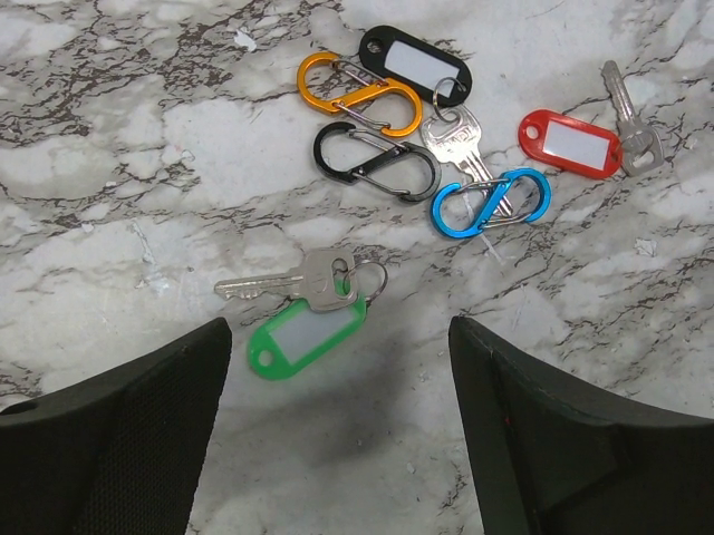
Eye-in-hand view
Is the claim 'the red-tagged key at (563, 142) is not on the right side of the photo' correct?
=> No.
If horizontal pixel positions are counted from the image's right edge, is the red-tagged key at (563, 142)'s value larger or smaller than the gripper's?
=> Smaller.
